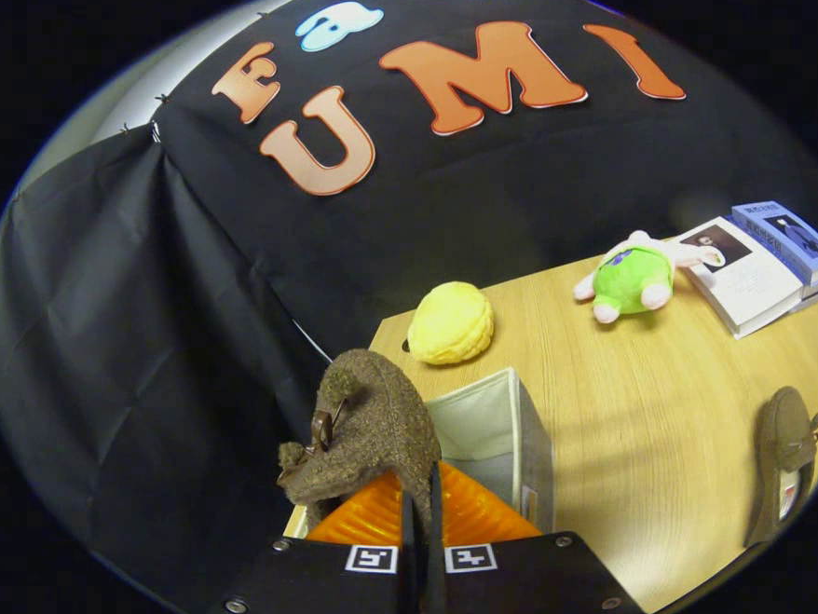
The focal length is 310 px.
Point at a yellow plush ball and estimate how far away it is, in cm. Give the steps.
Pixel: (452, 322)
Endpoints: (410, 323), (494, 323)
Apparent span = 494 − 410 = 84 px
True span ≈ 14.3 cm
Depth = focal length × true span ÷ apparent span = 310 × 14.3 ÷ 84 = 52.8 cm
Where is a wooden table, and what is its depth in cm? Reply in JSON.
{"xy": [657, 428], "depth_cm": 26.2}
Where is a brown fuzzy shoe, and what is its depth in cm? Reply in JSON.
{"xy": [368, 428], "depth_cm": 13.9}
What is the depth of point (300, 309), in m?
0.946
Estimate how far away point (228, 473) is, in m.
0.624
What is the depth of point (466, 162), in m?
0.563
